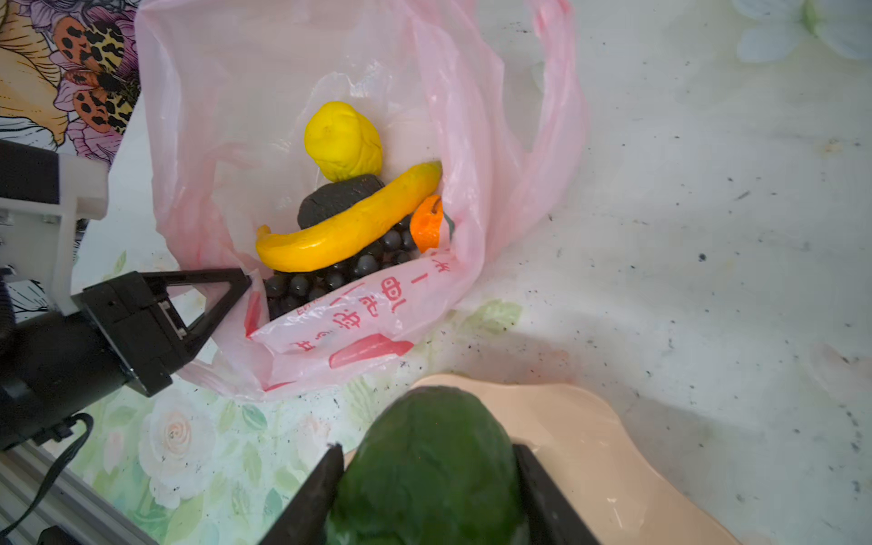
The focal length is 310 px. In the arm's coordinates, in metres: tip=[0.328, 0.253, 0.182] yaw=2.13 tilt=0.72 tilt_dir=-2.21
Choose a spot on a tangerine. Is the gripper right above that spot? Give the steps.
Tangerine: at (425, 221)
Going straight down, the gripper lands at: (424, 463)
Gap right in the picture ≈ -0.040 m
Gap up in the picture ≈ 0.131 m
Picture right, in the arm's axes = (cos(yaw), sin(yaw)) = (cos(2.13), sin(2.13)) = (-0.531, 0.848)
Picture up, in the arm's axes = (-sin(yaw), cos(yaw)) = (-0.848, -0.531)
Move = gap right × picture right + gap up × picture up = -0.040 × (-0.531, 0.848) + 0.131 × (-0.848, -0.531) = (-0.090, -0.103) m
Target = tip + move = (0.328, 0.253) + (-0.090, -0.103) = (0.238, 0.150) m
Length of the move = √((-0.090)² + (-0.103)²) = 0.137 m
Lined up (within 0.02 m)? 0.137 ≥ 0.02, so no
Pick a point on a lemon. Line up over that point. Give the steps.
Lemon: at (342, 139)
Going straight down, the gripper lands at: (424, 463)
Gap right in the picture ≈ -0.109 m
Gap up in the picture ≈ 0.203 m
Picture right, in the arm's axes = (cos(yaw), sin(yaw)) = (cos(2.13), sin(2.13)) = (-0.531, 0.848)
Picture up, in the arm's axes = (-sin(yaw), cos(yaw)) = (-0.848, -0.531)
Move = gap right × picture right + gap up × picture up = -0.109 × (-0.531, 0.848) + 0.203 × (-0.848, -0.531) = (-0.114, -0.200) m
Target = tip + move = (0.328, 0.253) + (-0.114, -0.200) = (0.214, 0.053) m
Length of the move = √((-0.114)² + (-0.200)²) = 0.230 m
Lined up before the move (within 0.02 m)? 0.230 ≥ 0.02, so no
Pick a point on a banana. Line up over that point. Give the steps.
Banana: at (349, 221)
Going straight down, the gripper lands at: (424, 463)
Gap right in the picture ≈ -0.098 m
Gap up in the picture ≈ 0.128 m
Picture right, in the arm's axes = (cos(yaw), sin(yaw)) = (cos(2.13), sin(2.13)) = (-0.531, 0.848)
Picture up, in the arm's axes = (-sin(yaw), cos(yaw)) = (-0.848, -0.531)
Move = gap right × picture right + gap up × picture up = -0.098 × (-0.531, 0.848) + 0.128 × (-0.848, -0.531) = (-0.057, -0.151) m
Target = tip + move = (0.328, 0.253) + (-0.057, -0.151) = (0.271, 0.102) m
Length of the move = √((-0.057)² + (-0.151)²) = 0.161 m
Lined up before the move (within 0.02 m)? 0.161 ≥ 0.02, so no
